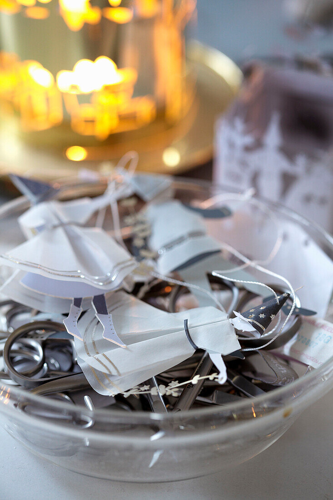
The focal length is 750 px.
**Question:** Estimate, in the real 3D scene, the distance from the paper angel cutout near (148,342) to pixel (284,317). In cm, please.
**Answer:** 6.9 cm

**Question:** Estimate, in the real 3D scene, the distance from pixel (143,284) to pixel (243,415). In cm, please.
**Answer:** 10.6 cm

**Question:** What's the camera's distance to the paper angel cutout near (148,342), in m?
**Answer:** 0.310 m

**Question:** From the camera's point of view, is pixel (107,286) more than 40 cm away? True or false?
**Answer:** false

